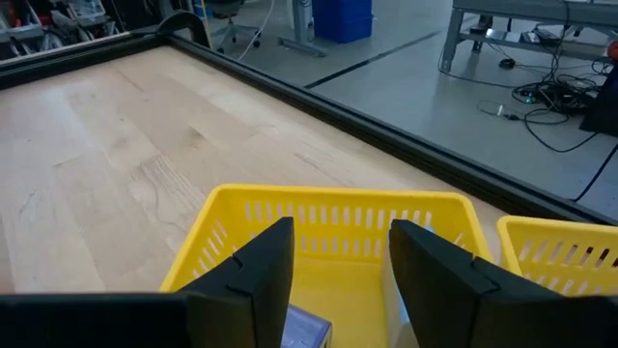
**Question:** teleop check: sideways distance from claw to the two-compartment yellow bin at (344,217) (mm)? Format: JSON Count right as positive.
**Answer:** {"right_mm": 10}

